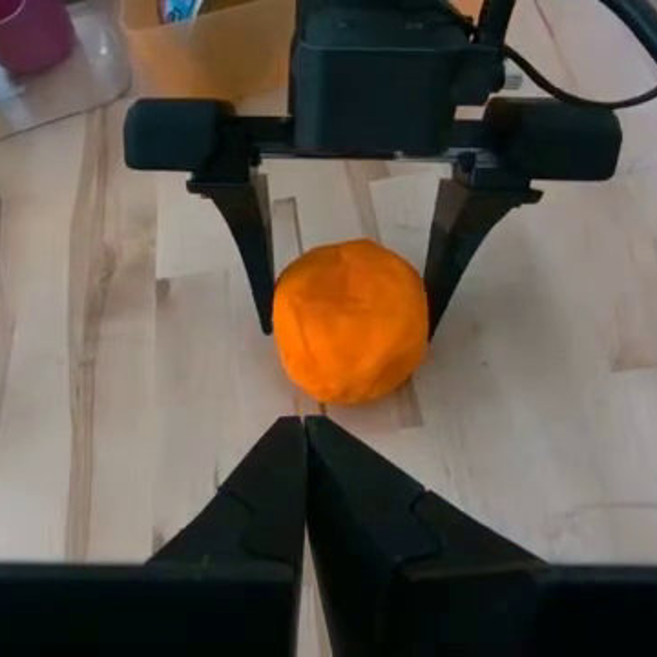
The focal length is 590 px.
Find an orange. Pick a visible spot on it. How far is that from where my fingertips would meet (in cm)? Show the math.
Where the fingertips would meet: pixel (304, 437), depth ≈ 11.0 cm
Orange: pixel (349, 322), depth ≈ 24.6 cm
Forward = object depth - fingertip depth = 24.6 - 11.0 = 13.6 cm
Right of the fingertips ≈ 3.1 cm
Down from the fingertips ≈ -2.4 cm
Distance = √(forward² + right² + down²) = √(13.6² + 3.1² + (-2.4)²) = 14.2 cm
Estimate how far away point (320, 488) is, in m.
0.085
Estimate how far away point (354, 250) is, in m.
0.262
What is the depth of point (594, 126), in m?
0.209
